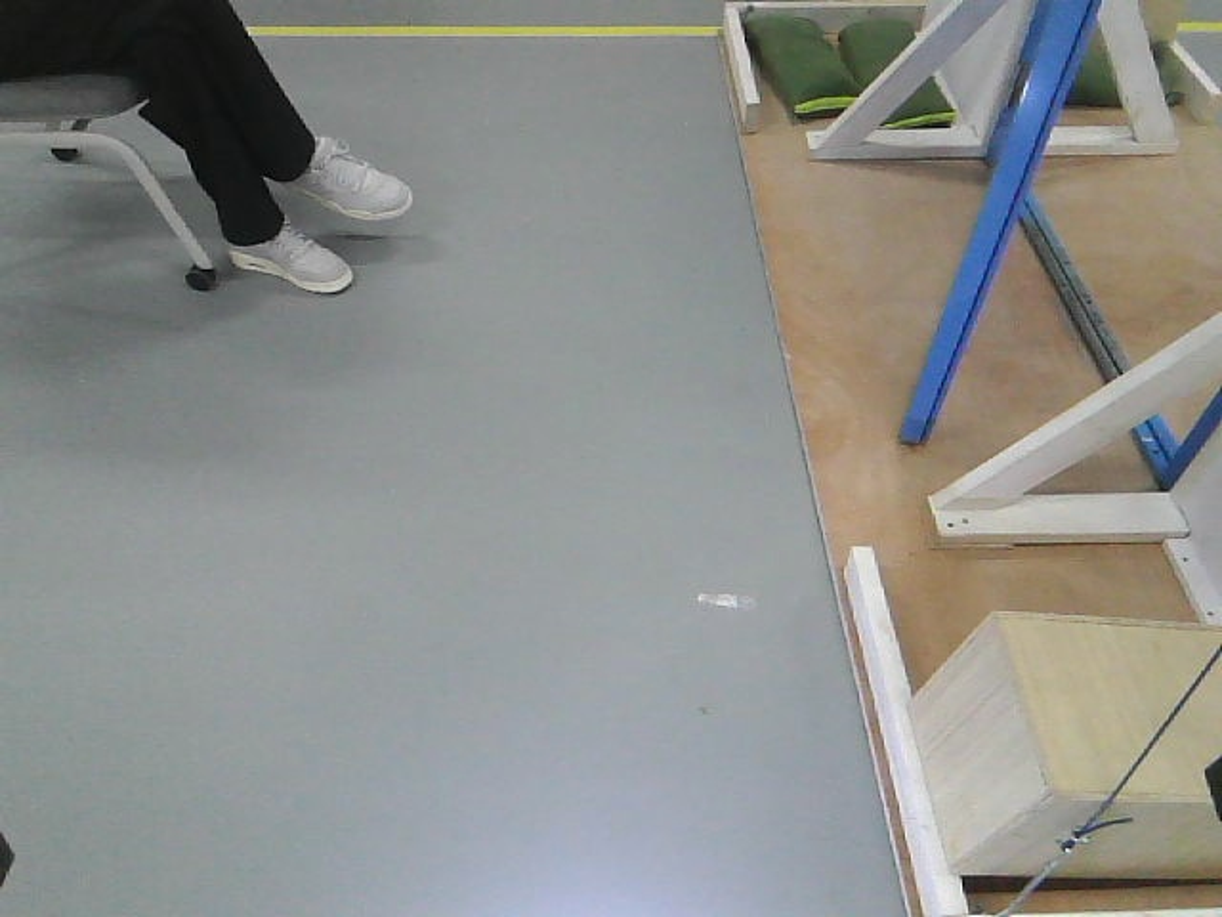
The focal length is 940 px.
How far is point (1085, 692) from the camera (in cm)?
102.5
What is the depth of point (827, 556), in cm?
152.7
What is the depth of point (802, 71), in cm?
234.4
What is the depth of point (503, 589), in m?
1.510
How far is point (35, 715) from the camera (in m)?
1.346
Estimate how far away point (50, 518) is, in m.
1.607
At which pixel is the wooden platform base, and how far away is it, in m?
(1140, 235), 2.052 m
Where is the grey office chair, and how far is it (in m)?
(81, 100), 1.682 m
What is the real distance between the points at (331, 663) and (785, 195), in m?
1.443
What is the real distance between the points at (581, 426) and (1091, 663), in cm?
94.9
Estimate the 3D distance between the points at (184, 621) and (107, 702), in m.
0.167
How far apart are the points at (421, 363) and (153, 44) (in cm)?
70.1
